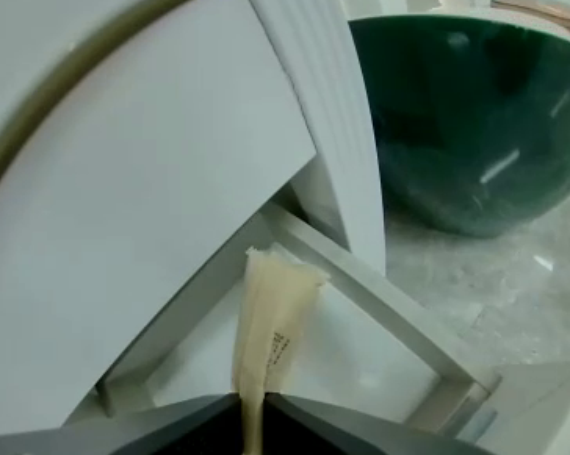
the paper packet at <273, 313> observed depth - 11 centimetres
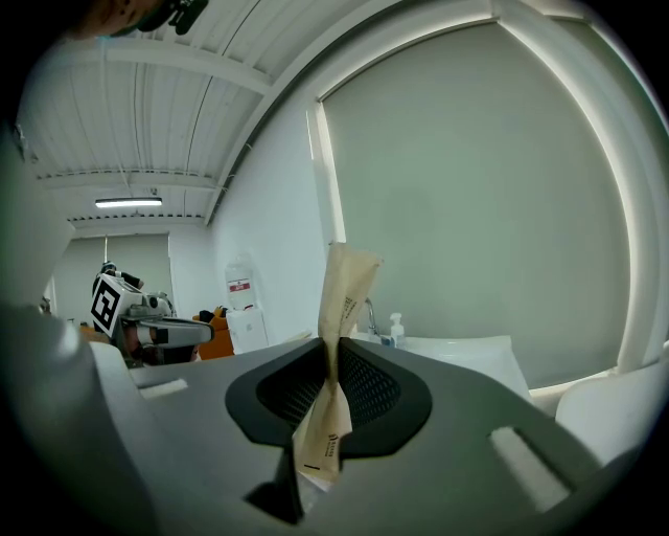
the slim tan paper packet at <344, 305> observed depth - 11 centimetres
